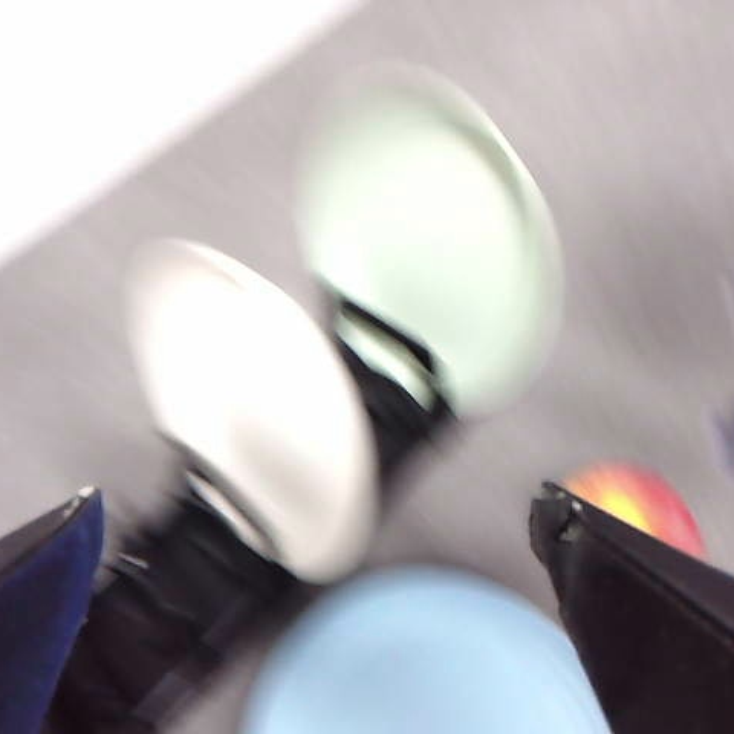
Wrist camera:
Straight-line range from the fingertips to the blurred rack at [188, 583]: 1.3 inches.
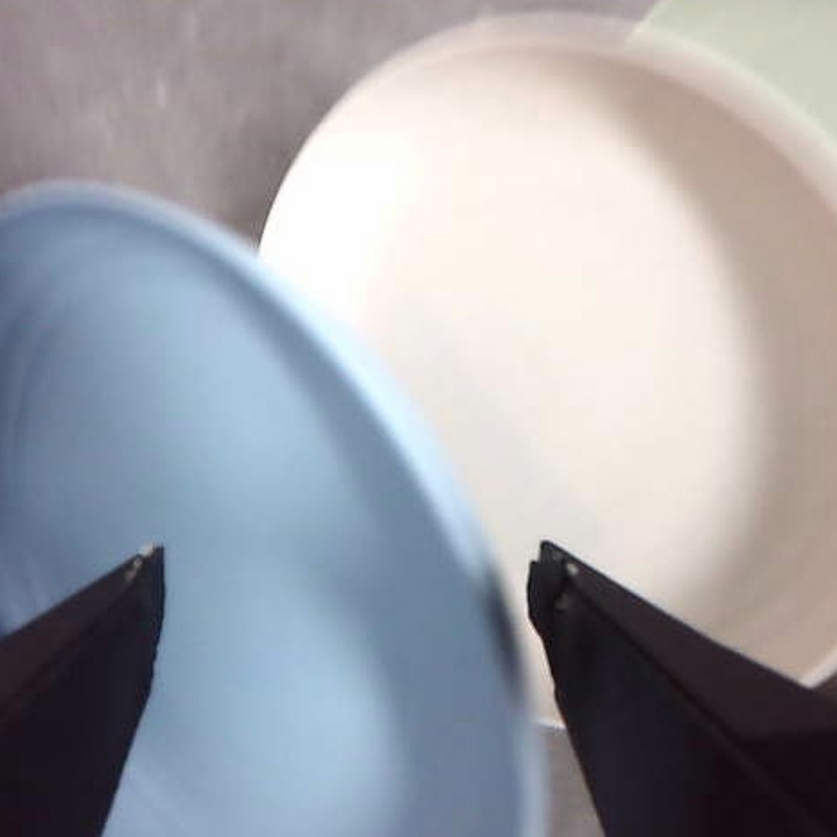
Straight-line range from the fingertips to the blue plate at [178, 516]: 3.4 inches.
